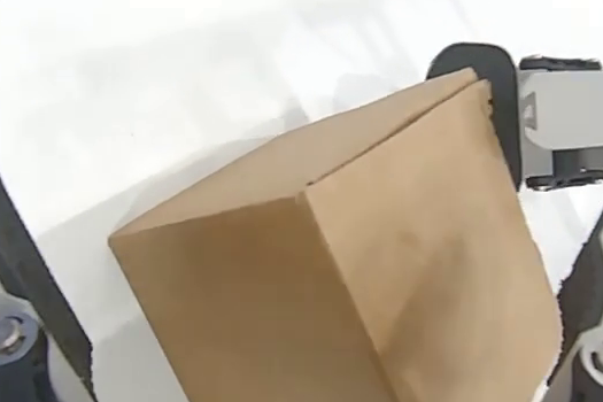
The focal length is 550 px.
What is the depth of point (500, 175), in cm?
14.9
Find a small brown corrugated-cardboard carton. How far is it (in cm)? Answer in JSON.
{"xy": [349, 306], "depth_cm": 10.2}
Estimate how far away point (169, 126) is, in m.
0.176
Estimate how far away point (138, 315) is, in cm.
15.9
